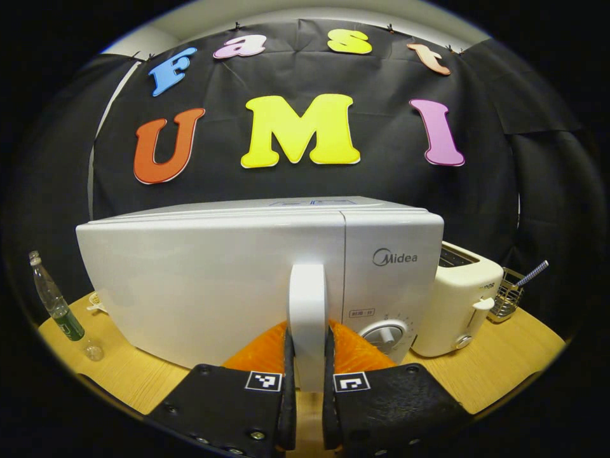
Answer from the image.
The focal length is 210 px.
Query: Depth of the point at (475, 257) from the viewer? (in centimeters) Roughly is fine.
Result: 21 centimeters.
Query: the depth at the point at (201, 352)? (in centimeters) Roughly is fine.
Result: 14 centimeters.
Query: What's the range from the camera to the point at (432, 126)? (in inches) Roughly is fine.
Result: 19 inches.
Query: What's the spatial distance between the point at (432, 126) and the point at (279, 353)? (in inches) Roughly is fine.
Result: 30 inches.
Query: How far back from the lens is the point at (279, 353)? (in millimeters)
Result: 89 millimeters.
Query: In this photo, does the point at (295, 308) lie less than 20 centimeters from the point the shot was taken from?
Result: Yes.
